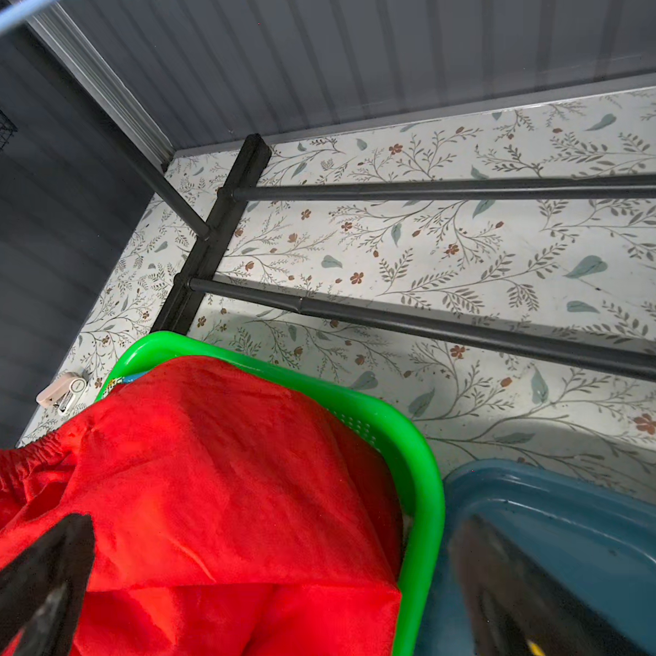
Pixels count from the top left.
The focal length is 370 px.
From the wrist camera view, how far is the basket at 414,458 from the fingertips? Use inches.
It measures 7.3 inches.
